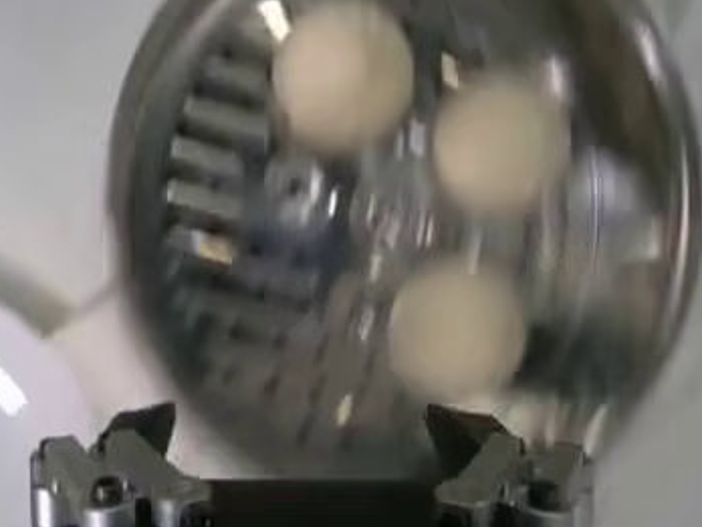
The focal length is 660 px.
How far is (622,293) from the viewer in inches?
14.18

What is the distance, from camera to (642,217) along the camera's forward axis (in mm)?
364

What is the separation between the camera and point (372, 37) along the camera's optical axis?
1.113 feet

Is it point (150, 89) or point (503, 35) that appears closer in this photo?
point (150, 89)

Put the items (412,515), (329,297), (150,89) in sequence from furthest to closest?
(329,297)
(150,89)
(412,515)

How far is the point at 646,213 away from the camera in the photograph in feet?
1.193

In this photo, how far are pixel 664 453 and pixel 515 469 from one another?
0.522 meters

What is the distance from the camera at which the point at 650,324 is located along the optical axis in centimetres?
34.9

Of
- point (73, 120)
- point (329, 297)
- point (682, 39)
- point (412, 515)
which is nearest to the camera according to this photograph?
point (412, 515)

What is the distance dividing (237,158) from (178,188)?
3.6 centimetres

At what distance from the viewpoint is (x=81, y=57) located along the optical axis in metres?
0.456

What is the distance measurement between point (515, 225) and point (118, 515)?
30.8cm

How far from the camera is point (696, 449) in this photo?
63.6cm

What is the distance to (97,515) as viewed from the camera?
0.136 meters

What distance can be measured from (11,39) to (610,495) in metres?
0.614

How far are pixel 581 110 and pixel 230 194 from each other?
0.679 feet

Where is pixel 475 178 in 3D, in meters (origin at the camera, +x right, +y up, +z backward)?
(0.067, 0.047, -0.378)

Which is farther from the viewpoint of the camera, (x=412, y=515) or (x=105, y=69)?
(x=105, y=69)

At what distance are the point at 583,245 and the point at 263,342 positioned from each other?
0.189 m

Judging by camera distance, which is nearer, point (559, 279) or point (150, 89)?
point (150, 89)

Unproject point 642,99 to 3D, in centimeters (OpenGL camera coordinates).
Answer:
(15.0, 8.5, -36.4)

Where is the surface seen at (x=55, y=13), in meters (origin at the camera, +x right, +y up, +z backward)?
(-0.212, 0.180, -0.450)

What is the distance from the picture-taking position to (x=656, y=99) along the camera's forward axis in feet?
1.173
